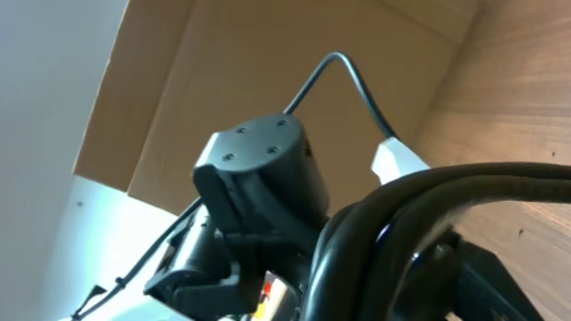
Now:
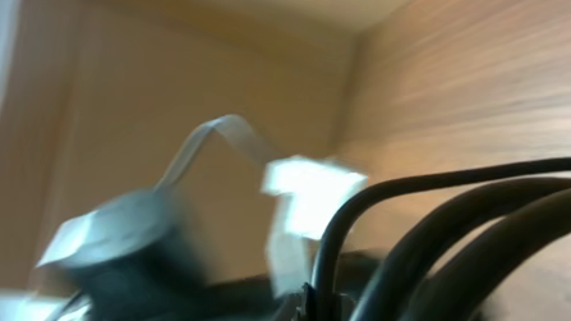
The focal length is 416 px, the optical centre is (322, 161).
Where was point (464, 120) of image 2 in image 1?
out of view
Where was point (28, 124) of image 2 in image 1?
[150, 36]
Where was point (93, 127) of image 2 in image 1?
[206, 49]
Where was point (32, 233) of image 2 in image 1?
[138, 136]
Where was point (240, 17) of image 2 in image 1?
out of view
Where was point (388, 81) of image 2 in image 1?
[509, 57]
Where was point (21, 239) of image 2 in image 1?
[128, 140]
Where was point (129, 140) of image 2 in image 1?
[235, 68]
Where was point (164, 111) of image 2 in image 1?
[272, 46]
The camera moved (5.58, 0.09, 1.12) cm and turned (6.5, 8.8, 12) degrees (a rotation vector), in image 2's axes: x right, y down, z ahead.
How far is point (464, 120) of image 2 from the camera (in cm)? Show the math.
In image 1: out of view, so can't triangulate
Depth by eye ≈ 54.4 cm
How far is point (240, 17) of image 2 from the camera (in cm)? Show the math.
In image 1: out of view, so can't triangulate
Depth by eye ≈ 97.0 cm
